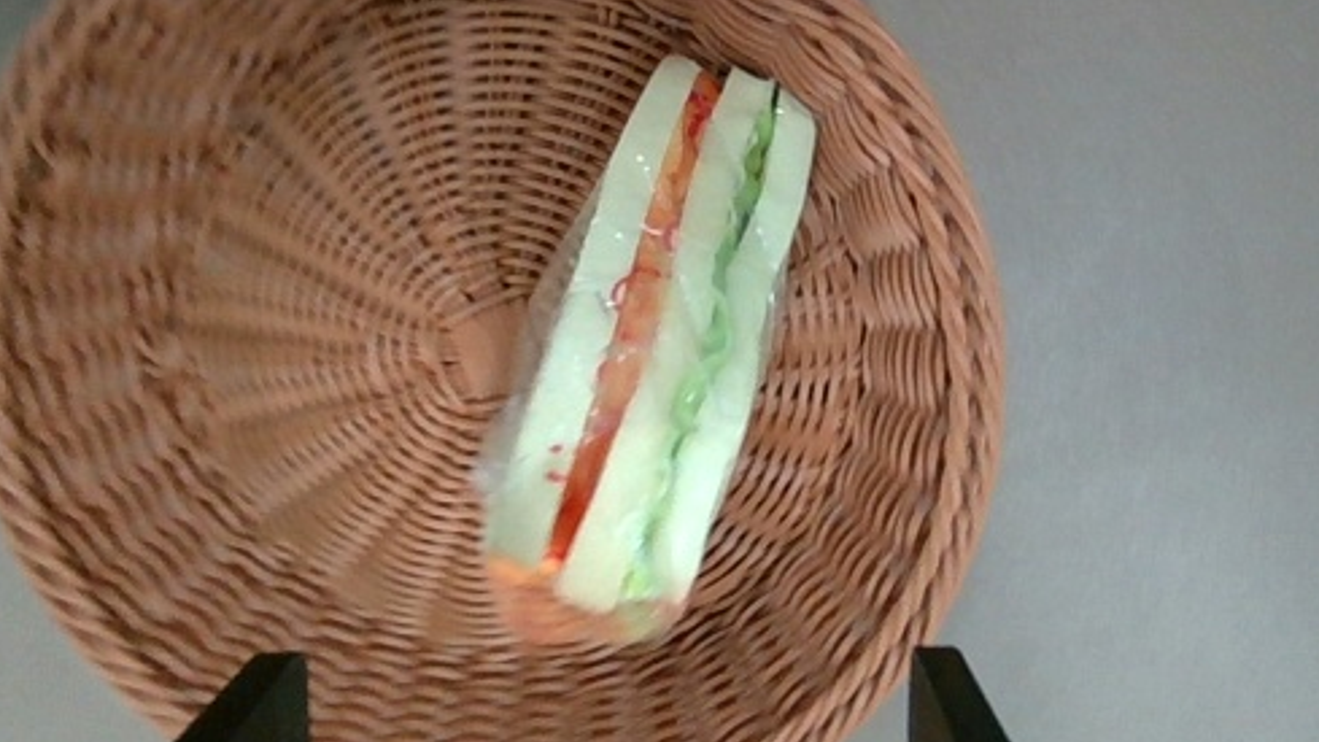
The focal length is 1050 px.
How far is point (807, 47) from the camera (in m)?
0.269
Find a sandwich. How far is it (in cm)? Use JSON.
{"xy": [654, 357], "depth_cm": 25.2}
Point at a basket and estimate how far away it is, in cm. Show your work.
Pixel: (236, 260)
Endpoints: (23, 51), (943, 614)
Size in the image = √((943 - 23)² + (614 - 51)²) = 1079 px
Real size ≈ 28.2 cm
Depth = focal length · real size / size in the image = 1050 · 28.2 / 1079 = 27.4 cm
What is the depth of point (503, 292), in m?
0.313
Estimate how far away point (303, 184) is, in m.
0.304
